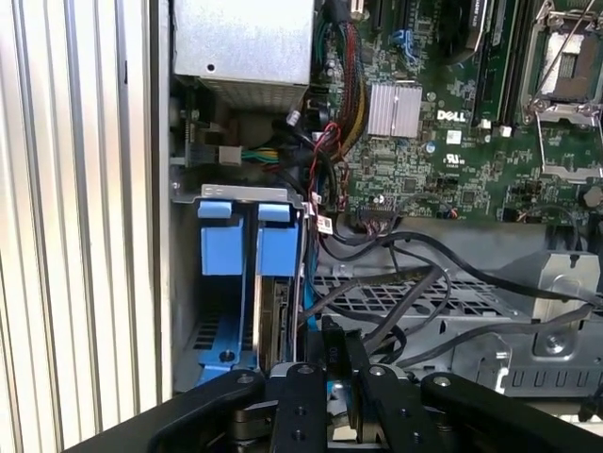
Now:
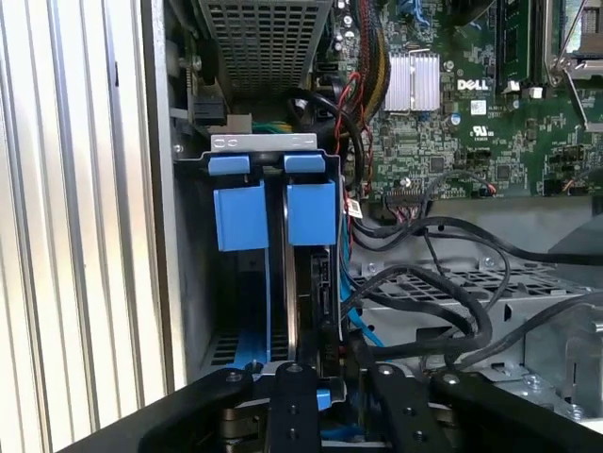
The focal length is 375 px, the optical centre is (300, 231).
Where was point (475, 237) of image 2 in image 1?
[436, 251]
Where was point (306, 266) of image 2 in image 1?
[270, 289]
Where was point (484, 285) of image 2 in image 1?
[433, 298]
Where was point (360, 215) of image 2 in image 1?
[331, 231]
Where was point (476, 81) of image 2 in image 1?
[455, 113]
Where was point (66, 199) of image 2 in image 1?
[76, 186]
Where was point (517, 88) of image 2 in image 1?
[489, 126]
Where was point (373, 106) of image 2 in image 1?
[351, 141]
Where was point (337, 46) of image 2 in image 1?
[329, 72]
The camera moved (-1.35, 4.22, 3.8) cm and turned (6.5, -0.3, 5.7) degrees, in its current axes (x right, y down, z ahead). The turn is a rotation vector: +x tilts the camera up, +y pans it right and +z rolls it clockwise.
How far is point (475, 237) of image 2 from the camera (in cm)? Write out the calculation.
Match in image 1: (436, 251)
Lens distortion: small
Without the rotation = (436, 251) rotated by (-6.5, 0.3, -5.7) degrees = (443, 280)
Shift in y = 280 - 237 = 43 px
Pixels from centre = 280 - 231 = 49 px
Depth = (focal length * move down - pixels from centre * move ahead) / shift = (375 * 4.22 - 49 * 3.8) / 43 = (1582.5 - 186.2) / 43 = 1396.3 / 43 = 32.5 cm
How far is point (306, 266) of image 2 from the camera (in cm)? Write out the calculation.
Match in image 1: (270, 289)
Lens distortion: small
Without the rotation = (270, 289) rotated by (-6.5, 0.3, -5.7) degrees = (279, 336)
Shift in y = 336 - 266 = 70 px
Pixels from centre = 336 - 231 = 105 px
Depth = (focal length * move down - pixels from centre * move ahead) / shift = (375 * 4.22 - 105 * 3.8) / 70 = (1582.5 - 399) / 70 = 1183.5 / 70 = 16.9 cm
